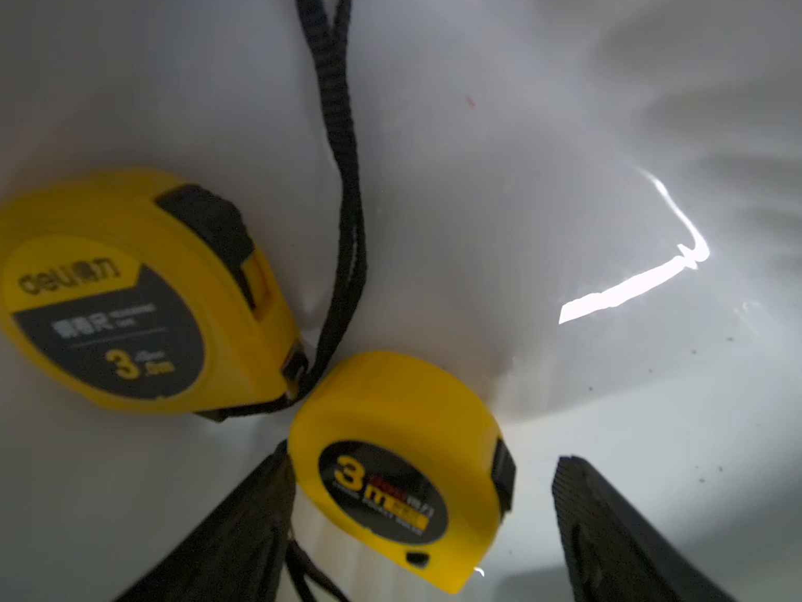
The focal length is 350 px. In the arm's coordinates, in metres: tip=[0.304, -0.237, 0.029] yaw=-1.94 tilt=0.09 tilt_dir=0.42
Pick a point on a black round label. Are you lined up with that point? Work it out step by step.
Black round label: pixel (377, 488)
Going straight down, the gripper lands at: (427, 478)
Gap right in the image ≈ -0.011 m
Gap up in the image ≈ 0.006 m (measured in the arm's xy plane; from this camera angle, the point appears below the landing spot)
Image right, in the arm's axes = (cos(yaw), sin(yaw)) = (cos(-1.94), sin(-1.94)) = (-0.361, -0.933)
Image up, in the arm's axes = (-sin(yaw), cos(yaw)) = (0.933, -0.361)
Move = gap right · image right + gap up · image up = -0.011 · (-0.361, -0.933) + 0.006 · (0.933, -0.361) = (0.010, 0.008) m
Target = tip + move = (0.304, -0.237) + (0.010, 0.008) = (0.314, -0.229) m
Distance to move = √(0.010² + 0.008²) = 0.013 m
Lined up (within 0.02 m)? 0.013 < 0.02, so yes
